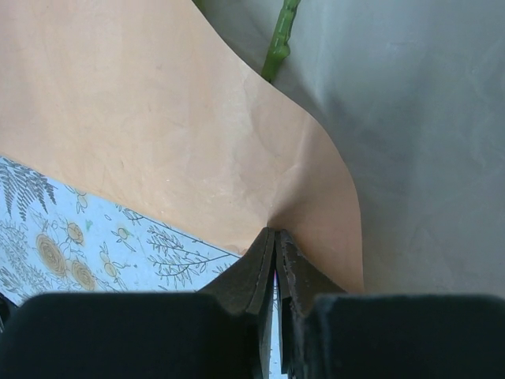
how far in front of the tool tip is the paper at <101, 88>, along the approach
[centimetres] It's 7.2 cm.
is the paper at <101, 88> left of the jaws Yes.
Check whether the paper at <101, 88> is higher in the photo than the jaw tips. Yes.
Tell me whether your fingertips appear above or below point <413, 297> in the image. The fingertips appear above point <413, 297> in the image.
